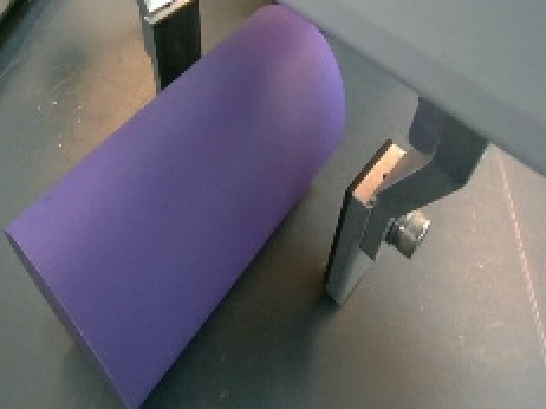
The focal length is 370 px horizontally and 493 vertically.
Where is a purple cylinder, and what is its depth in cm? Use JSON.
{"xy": [140, 244], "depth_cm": 10.4}
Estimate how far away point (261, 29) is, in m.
0.14
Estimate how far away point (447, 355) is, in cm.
12.3
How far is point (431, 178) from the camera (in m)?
0.09
